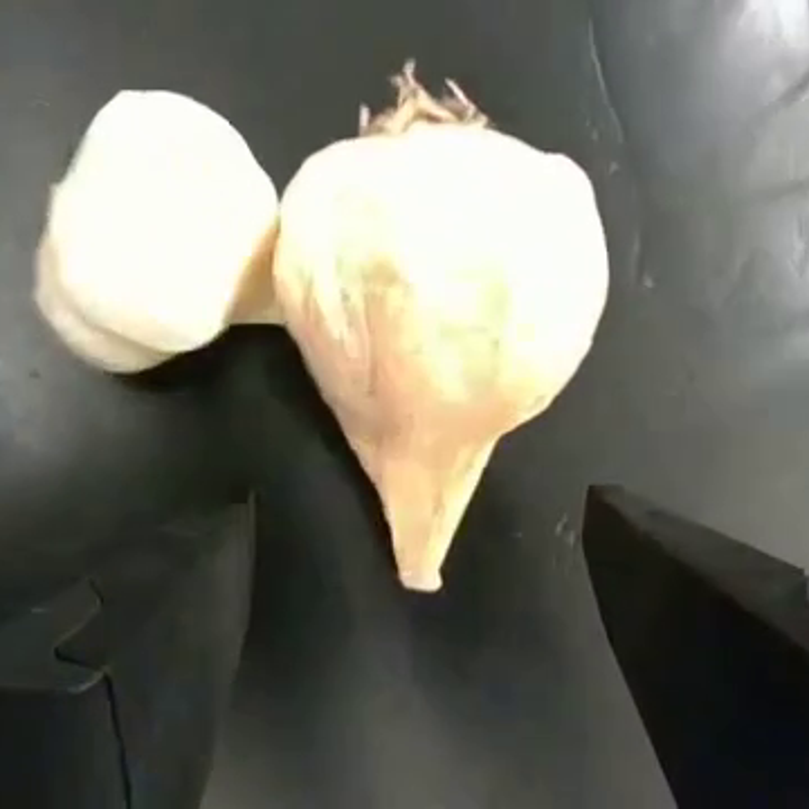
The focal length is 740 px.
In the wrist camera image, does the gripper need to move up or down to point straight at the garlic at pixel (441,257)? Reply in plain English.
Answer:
To be aimed dead at the garlic at pixel (441,257), I should move in my camera view up.
